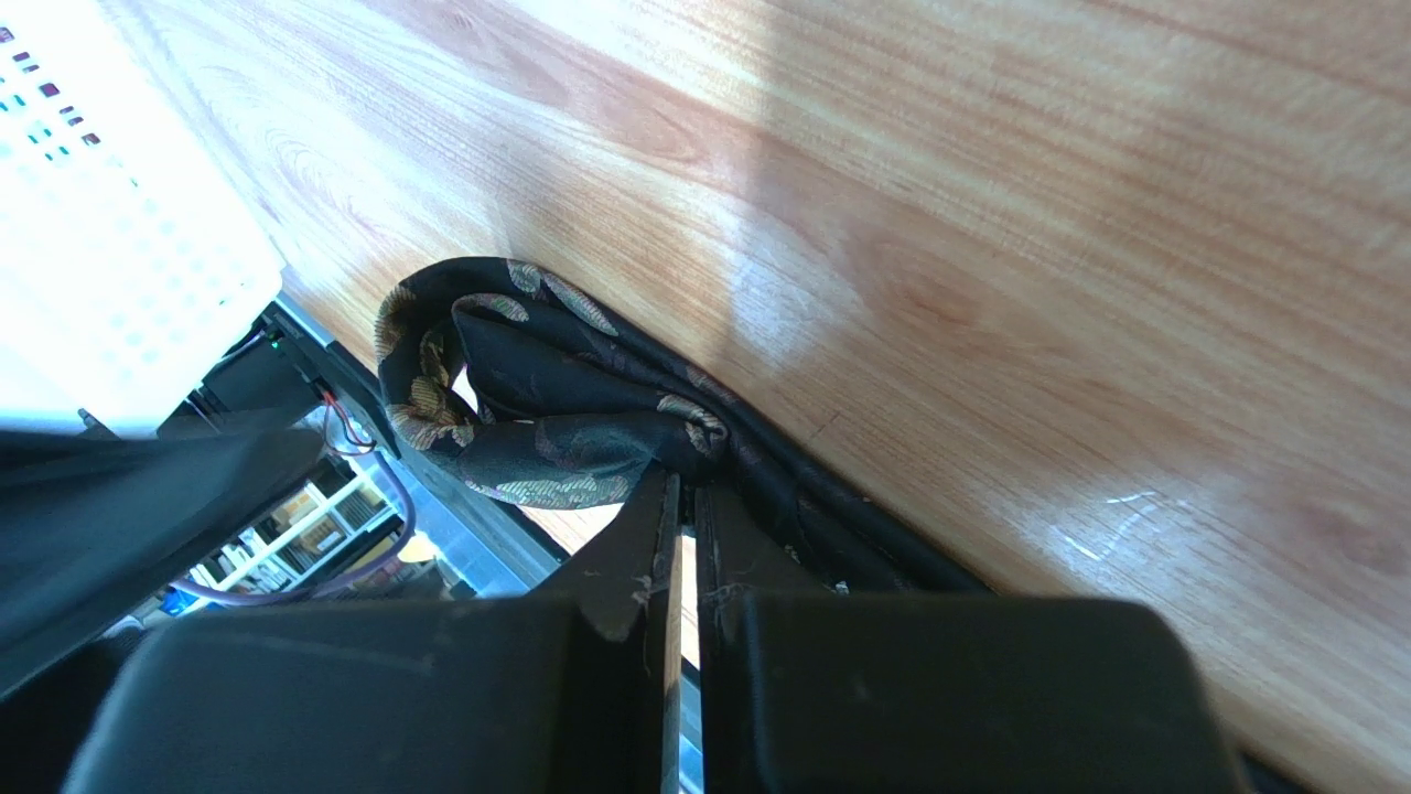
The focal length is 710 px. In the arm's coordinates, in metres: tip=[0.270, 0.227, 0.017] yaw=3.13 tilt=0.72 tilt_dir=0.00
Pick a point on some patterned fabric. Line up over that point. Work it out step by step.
Patterned fabric: pixel (600, 406)
Going straight down, the gripper lands at: (717, 453)
Gap right in the picture ≈ -0.021 m
Gap up in the picture ≈ 0.012 m
Picture right, in the arm's axes = (cos(yaw), sin(yaw)) = (cos(3.13), sin(3.13)) = (-1.000, 0.012)
Picture up, in the arm's axes = (-sin(yaw), cos(yaw)) = (-0.012, -1.000)
Move = gap right · picture right + gap up · picture up = -0.021 · (-1.000, 0.012) + 0.012 · (-0.012, -1.000) = (0.021, -0.012) m
Target = tip + move = (0.270, 0.227) + (0.021, -0.012) = (0.291, 0.215) m
Distance to move = √(0.021² + (-0.012)²) = 0.024 m
Lined up already (within 0.02 m)? 0.024 ≥ 0.02, so no
